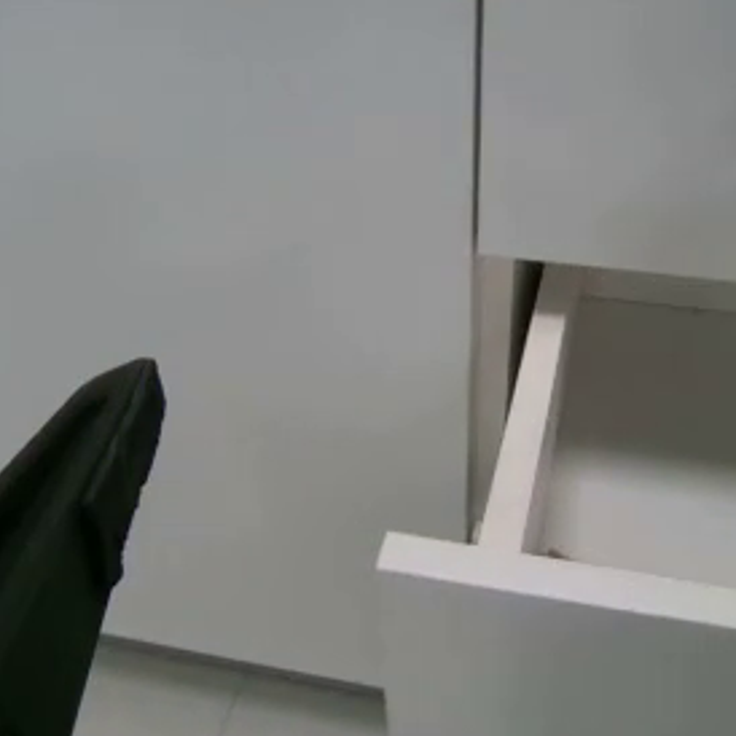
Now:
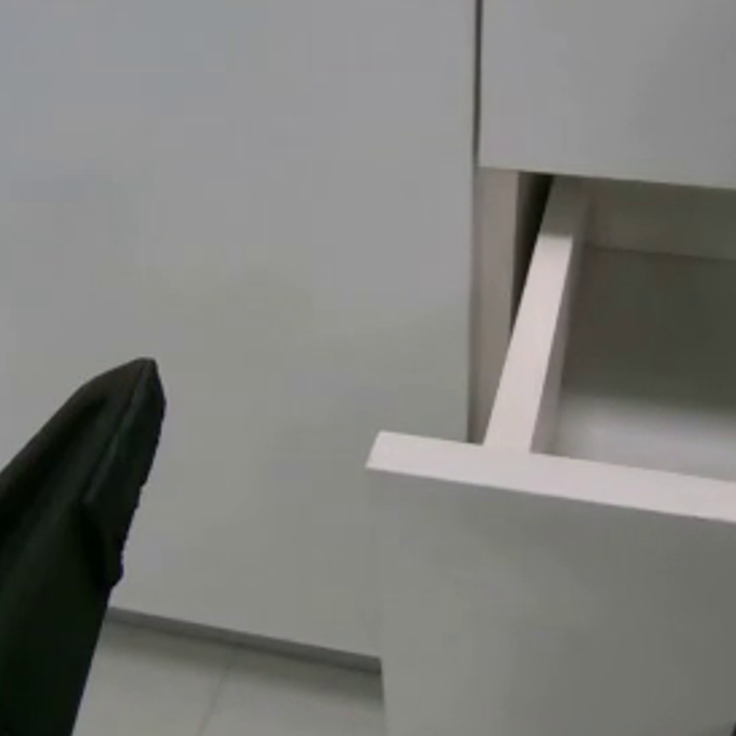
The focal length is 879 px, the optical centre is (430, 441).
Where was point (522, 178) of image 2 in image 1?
[518, 260]
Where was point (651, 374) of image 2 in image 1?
[640, 428]
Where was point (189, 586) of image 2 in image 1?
[200, 620]
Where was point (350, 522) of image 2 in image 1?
[355, 565]
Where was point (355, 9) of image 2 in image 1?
[365, 117]
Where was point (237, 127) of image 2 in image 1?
[253, 216]
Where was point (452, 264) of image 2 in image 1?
[453, 340]
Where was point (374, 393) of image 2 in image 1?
[379, 451]
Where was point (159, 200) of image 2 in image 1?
[178, 277]
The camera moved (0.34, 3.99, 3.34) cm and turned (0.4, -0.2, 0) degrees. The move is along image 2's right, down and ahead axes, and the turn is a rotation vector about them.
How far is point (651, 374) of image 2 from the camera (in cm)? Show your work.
Match in image 1: (640, 428)
Lens distortion: small
With the camera's turn undone = (640, 428) rotated by (-0.4, 0.2, 0) degrees = (643, 434)
Parallax in y = 434 - 374 = 60 px
Pixels from centre = 434 - 441 = -7 px
Depth = (focal length * move down - pixels from centre * move ahead) / parallax = (879 * 3.99 - (-7) * 3.34) / 60 = (3507.21 - (-23.38)) / 60 = 3530.59 / 60 = 58.8 cm
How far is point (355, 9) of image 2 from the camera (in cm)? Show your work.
Match in image 1: (365, 117)
Lens distortion: small
With the camera's turn undone = (365, 117) rotated by (-0.4, 0.2, 0) degrees = (368, 124)
Parallax in y = 124 - 9 = 115 px
Pixels from centre = 124 - 441 = -317 px
Depth = (focal length * move down - pixels from centre * move ahead) / parallax = (879 * 3.99 - (-317) * 3.34) / 115 = (3507.21 - (-1058.78)) / 115 = 4565.99 / 115 = 39.7 cm
